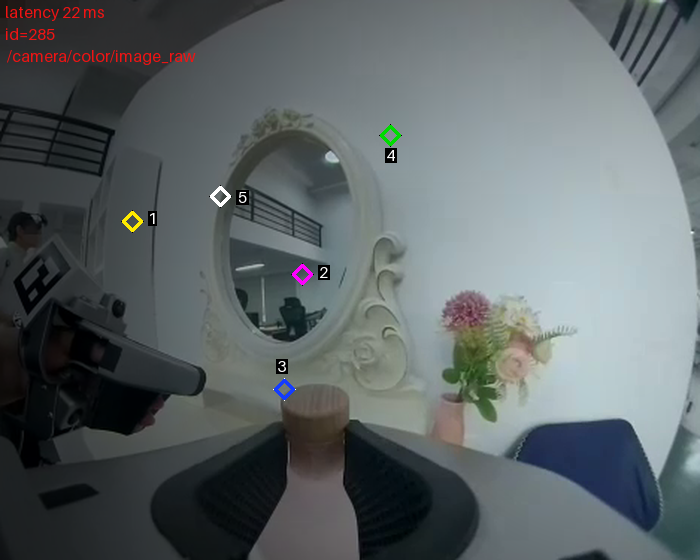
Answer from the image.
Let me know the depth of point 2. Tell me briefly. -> Around 22.4 inches.
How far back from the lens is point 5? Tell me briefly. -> Maybe 25.1 inches.
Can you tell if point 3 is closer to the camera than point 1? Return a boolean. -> true
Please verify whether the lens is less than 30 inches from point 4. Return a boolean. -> true
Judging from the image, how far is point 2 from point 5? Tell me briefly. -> approx 15.4 inches
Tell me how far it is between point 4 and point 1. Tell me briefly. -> I'd say 46.8 inches.
